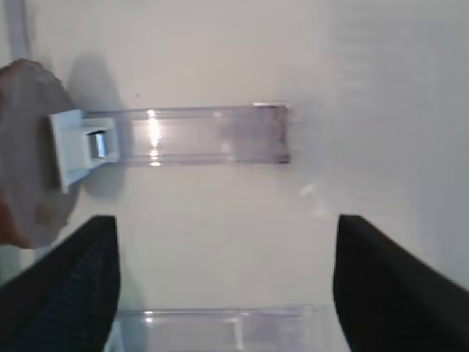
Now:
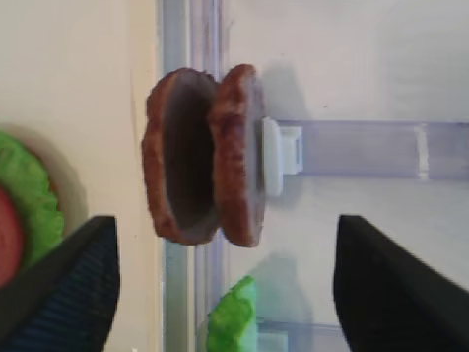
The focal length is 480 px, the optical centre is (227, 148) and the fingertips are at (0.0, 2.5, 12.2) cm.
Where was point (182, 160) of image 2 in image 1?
out of view
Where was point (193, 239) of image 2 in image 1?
out of view
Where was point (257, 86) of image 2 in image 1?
[47, 80]
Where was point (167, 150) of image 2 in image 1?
out of view
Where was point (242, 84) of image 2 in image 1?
[1, 84]
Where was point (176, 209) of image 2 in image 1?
out of view
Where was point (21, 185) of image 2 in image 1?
out of view
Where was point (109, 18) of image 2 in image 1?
out of view
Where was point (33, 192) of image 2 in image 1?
out of view
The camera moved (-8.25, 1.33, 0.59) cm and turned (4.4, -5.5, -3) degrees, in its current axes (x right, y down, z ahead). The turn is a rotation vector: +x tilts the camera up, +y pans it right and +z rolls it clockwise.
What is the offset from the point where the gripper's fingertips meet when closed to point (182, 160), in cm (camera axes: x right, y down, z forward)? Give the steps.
In image 1: out of view, so can't triangulate
Estimated depth ≈ 22.2 cm
Right of the camera = (x - centre x) × depth / focal length = (182 - 227) × 22.2 / 480 = -2.1 cm
Down from the camera = (y - centre y) × depth / focal length = (160 - 148) × 22.2 / 480 = 0.6 cm
Offset = (right, down, depth) - fingertips = (-2.1, 0.6, 22.2) - (0.0, 2.5, 12.2) = (-2.1, -1.9, 10.0) cm
Would closing now pinch that exact spot? no
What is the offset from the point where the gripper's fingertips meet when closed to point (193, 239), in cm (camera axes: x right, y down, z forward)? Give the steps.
In image 1: out of view, so can't triangulate
Estimated depth ≈ 22.8 cm
Right of the camera = (x - centre x) × depth / focal length = (193 - 227) × 22.8 / 480 = -1.6 cm
Down from the camera = (y - centre y) × depth / focal length = (239 - 148) × 22.8 / 480 = 4.3 cm
Offset = (right, down, depth) - fingertips = (-1.6, 4.3, 22.8) - (0.0, 2.5, 12.2) = (-1.6, 1.8, 10.6) cm
Would closing now pinch that exact spot? no
